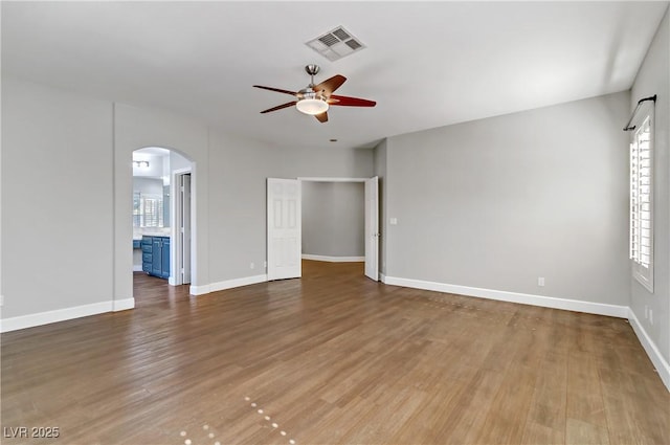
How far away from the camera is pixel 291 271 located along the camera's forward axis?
698 centimetres

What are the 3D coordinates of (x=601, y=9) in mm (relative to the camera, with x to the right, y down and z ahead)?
(2006, -1600, 2453)

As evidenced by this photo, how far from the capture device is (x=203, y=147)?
5.51 meters

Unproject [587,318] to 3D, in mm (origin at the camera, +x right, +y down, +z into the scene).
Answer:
(3205, 1221, 4129)

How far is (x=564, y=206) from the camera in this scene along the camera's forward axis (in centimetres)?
449

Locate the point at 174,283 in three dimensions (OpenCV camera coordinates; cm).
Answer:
(-307, 116, 622)

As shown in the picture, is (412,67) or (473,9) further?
(412,67)

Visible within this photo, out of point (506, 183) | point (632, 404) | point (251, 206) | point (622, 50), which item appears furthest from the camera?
point (251, 206)

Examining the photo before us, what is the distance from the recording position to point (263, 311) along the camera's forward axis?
14.7 feet

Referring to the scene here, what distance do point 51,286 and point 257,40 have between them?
3.75 meters

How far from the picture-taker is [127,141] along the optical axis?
4.54 meters

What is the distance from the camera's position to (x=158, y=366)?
281 centimetres

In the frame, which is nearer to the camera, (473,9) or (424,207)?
(473,9)

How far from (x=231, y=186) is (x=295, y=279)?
2322 millimetres

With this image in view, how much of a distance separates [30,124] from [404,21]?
4.27 meters

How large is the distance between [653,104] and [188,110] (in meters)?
5.38

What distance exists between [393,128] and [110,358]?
496cm

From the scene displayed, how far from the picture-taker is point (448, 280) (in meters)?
5.55

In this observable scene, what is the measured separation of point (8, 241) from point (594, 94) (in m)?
7.20

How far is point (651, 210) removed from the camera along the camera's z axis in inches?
119

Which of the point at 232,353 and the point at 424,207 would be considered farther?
the point at 424,207

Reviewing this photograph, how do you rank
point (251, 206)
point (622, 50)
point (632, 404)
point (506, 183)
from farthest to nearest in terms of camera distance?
1. point (251, 206)
2. point (506, 183)
3. point (622, 50)
4. point (632, 404)

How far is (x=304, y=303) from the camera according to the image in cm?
495
